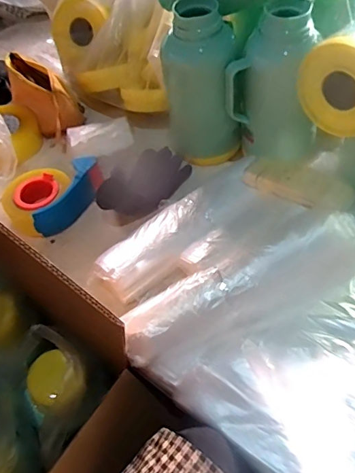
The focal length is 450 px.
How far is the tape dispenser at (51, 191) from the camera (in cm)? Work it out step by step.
Edges: (2, 207), (101, 180)
Physical size ≈ 17.5 cm
Size in the image = √((101 − 2)² + (207 − 180)²) = 103 px
Distance = focal length × physical size ÷ size in the image = 450 × 17.5 ÷ 103 = 76.5 cm
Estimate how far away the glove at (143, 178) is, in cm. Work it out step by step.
Edges: (108, 210), (178, 155)
Physical size ≈ 15.9 cm
Size in the image = √((178 − 108)² + (210 − 155)²) = 89 px
Distance = focal length × physical size ÷ size in the image = 450 × 15.9 ÷ 89 = 80.4 cm
